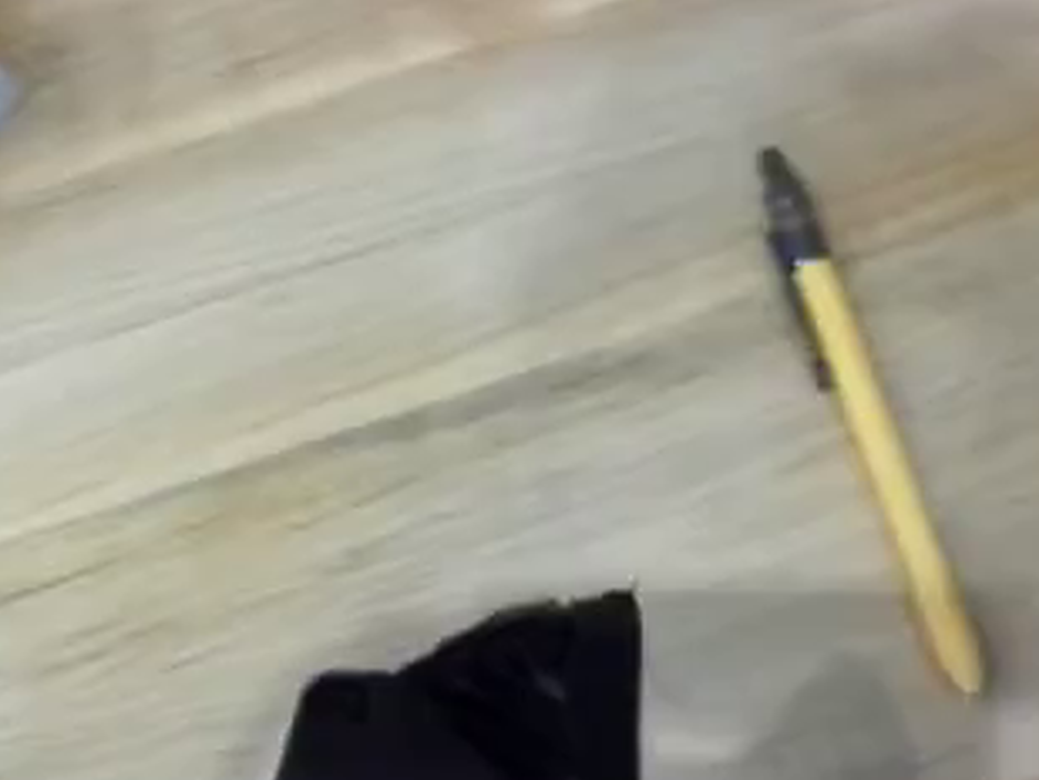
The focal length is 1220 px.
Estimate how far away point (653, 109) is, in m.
0.33
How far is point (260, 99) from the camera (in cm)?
33.6
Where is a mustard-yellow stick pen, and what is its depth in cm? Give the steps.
Location: (845, 374)
Opposite edges: (762, 151), (969, 695)
Size in pixels = sqrt((969 - 762)^2 + (695 - 151)^2) = 582 px
True size: about 14.8 cm
Distance = focal length * true size / size in pixels = 1220 * 14.8 / 582 = 31.0 cm
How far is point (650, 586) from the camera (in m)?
0.31
